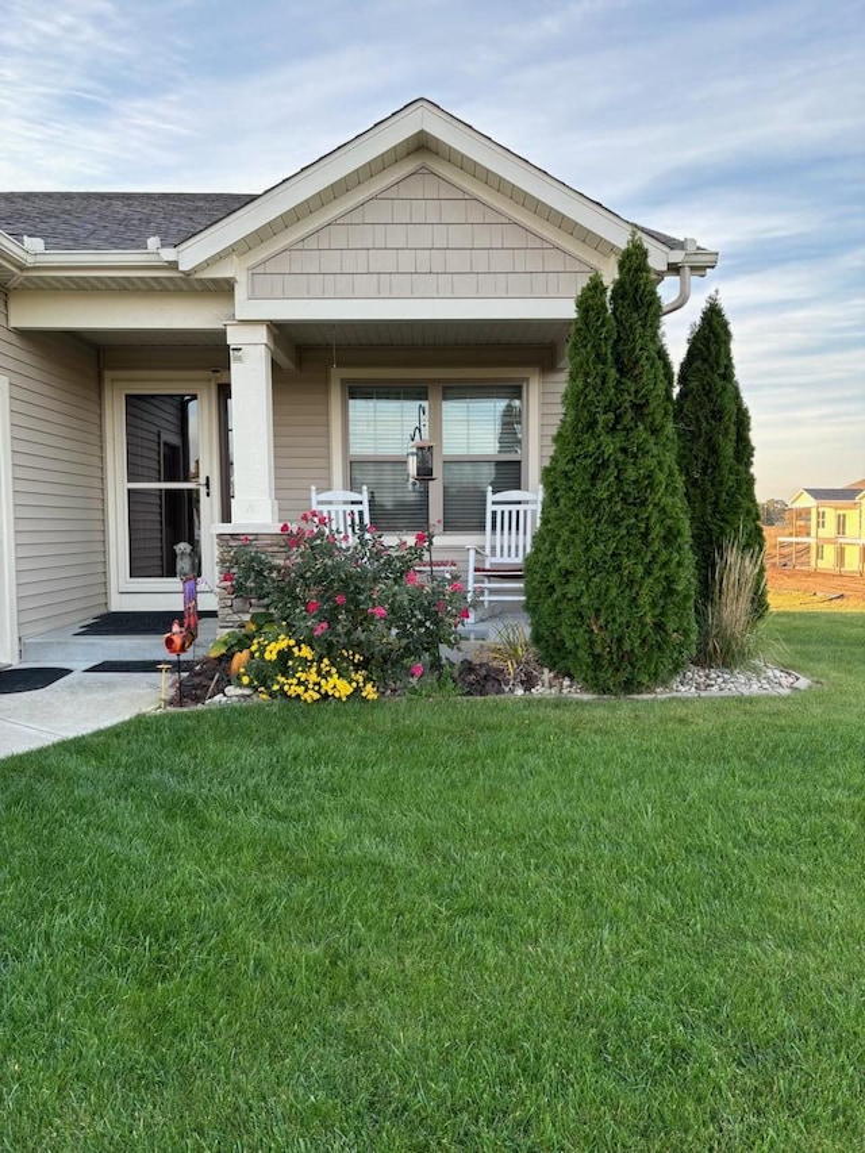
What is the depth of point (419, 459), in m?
5.660
